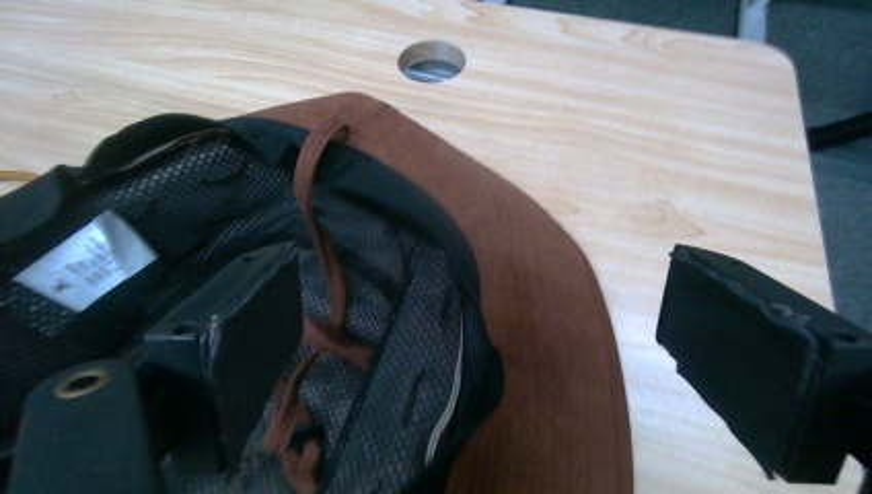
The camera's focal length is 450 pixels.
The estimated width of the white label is 25 millimetres.
